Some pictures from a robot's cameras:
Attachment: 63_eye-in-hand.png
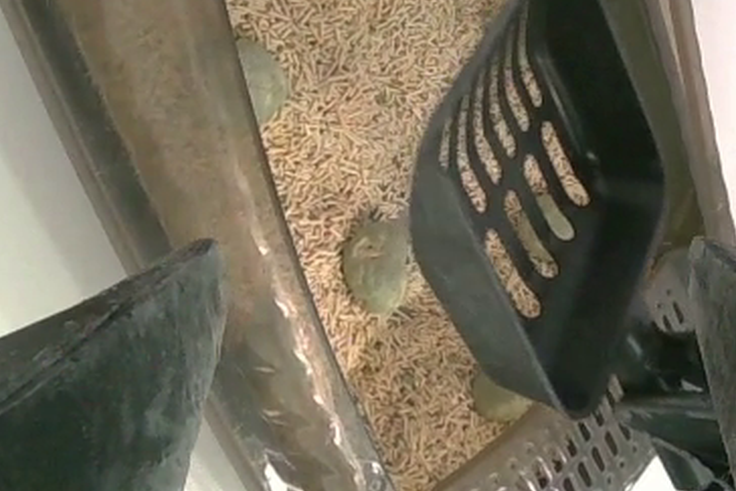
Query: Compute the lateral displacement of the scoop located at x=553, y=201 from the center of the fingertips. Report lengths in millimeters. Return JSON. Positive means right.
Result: {"right_mm": 30}
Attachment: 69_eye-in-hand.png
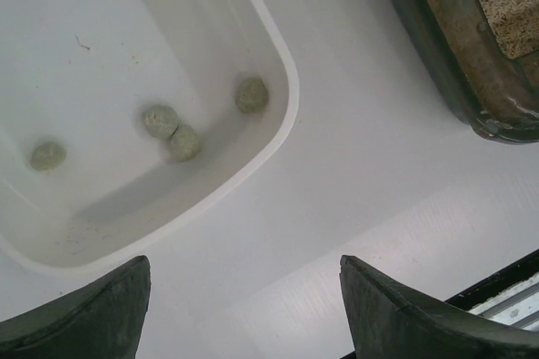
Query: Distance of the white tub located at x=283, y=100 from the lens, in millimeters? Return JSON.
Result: {"estimate_mm": 281}
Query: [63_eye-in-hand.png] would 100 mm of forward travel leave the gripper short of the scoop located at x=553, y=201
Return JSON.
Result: {"estimate": false}
